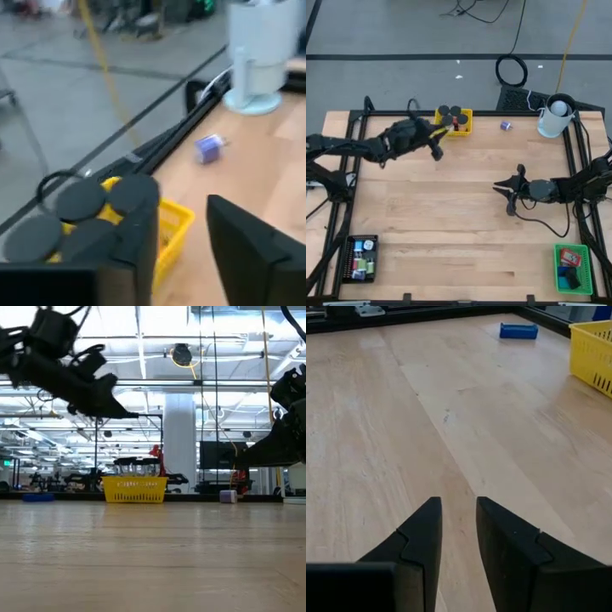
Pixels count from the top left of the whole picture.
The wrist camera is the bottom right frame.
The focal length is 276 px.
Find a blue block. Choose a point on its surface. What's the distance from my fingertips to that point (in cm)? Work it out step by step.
Where the fingertips would meet: at (459, 505), depth ≈ 10.9 cm
Blue block: at (518, 331), depth ≈ 46.3 cm
Forward = object depth - fingertip depth = 46.3 - 10.9 = 35.4 cm
Right of the fingertips ≈ 13.3 cm
Down from the fingertips ≈ -23.4 cm
Total distance = √(forward² + right² + down²) = √(35.4² + 13.3² + (-23.4)²) = 44.5 cm
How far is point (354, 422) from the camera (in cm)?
28.5
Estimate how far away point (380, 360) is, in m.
0.41
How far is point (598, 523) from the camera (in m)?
0.18
